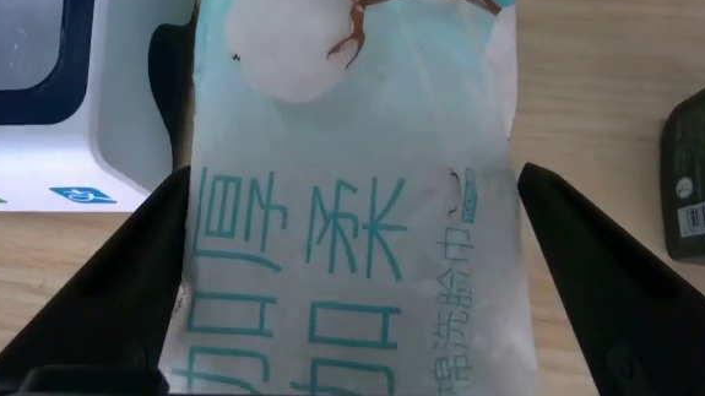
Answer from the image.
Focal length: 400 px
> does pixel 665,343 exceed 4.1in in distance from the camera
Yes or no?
no
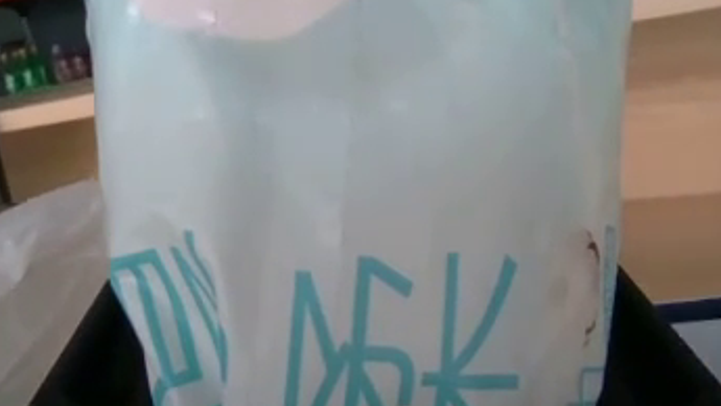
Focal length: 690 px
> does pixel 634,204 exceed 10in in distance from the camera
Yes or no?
yes
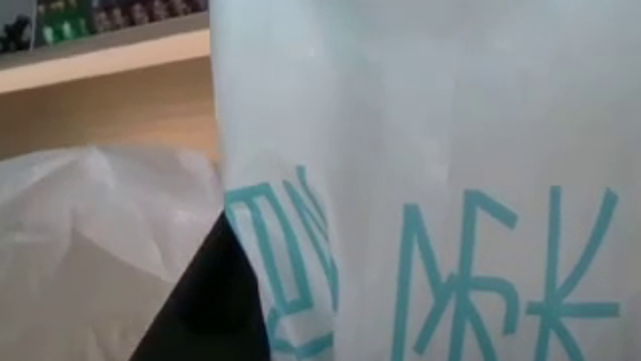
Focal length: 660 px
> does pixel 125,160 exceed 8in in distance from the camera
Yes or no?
yes
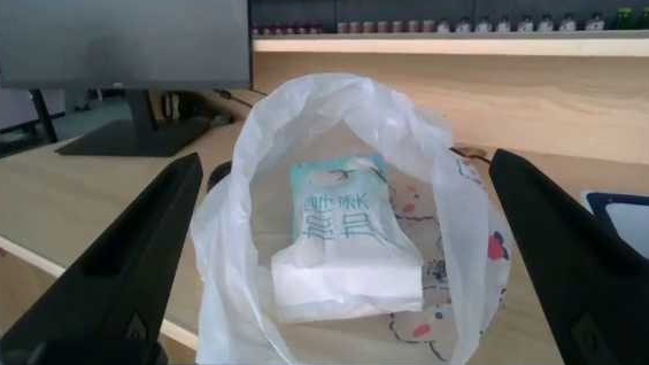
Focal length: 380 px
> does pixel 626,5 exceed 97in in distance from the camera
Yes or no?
no
